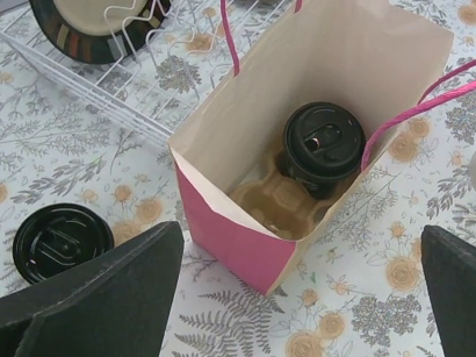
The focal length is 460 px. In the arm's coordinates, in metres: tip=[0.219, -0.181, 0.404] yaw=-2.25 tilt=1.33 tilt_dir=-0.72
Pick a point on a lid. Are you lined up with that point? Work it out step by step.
Lid: at (64, 235)
Spot straight below the gripper: (248, 346)
Error right in the picture ~ -0.200 m
Error up in the picture ~ 0.101 m
Picture right, in the arm's axes = (cos(yaw), sin(yaw)) = (cos(-2.25), sin(-2.25)) = (-0.628, -0.778)
Picture up, in the arm's axes = (-sin(yaw), cos(yaw)) = (0.778, -0.628)
Move = error right * picture right + error up * picture up = -0.200 * (-0.628, -0.778) + 0.101 * (0.778, -0.628) = (0.204, 0.092) m
New position = tip + move = (0.219, -0.181) + (0.204, 0.092) = (0.423, -0.089) m
Length of the move = sqrt(0.204**2 + 0.092**2) = 0.224 m
Lined up (within 0.02 m)? 0.224 >= 0.02, so no
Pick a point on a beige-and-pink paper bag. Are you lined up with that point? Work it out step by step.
Beige-and-pink paper bag: at (348, 49)
Spot straight below the gripper: (248, 346)
Error right in the picture ~ 0.070 m
Error up in the picture ~ 0.241 m
Picture right, in the arm's axes = (cos(yaw), sin(yaw)) = (cos(-2.25), sin(-2.25)) = (-0.628, -0.778)
Picture up, in the arm's axes = (-sin(yaw), cos(yaw)) = (0.778, -0.628)
Move = error right * picture right + error up * picture up = 0.070 * (-0.628, -0.778) + 0.241 * (0.778, -0.628) = (0.144, -0.206) m
New position = tip + move = (0.219, -0.181) + (0.144, -0.206) = (0.363, -0.387) m
Length of the move = sqrt(0.144**2 + (-0.206)**2) = 0.251 m
Lined up (within 0.02 m)? 0.251 >= 0.02, so no
